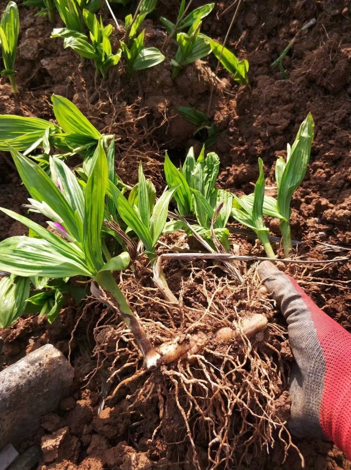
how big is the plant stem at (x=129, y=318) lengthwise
Looks like 8.7 centimeters.
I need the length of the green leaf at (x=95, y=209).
Probably 9.5 centimeters.
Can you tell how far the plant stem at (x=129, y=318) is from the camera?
32.5 centimeters from the camera.
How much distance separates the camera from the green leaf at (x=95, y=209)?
It's 30.1 centimeters away.
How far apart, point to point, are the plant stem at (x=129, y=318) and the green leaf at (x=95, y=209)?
Looks like 9.1 centimeters.
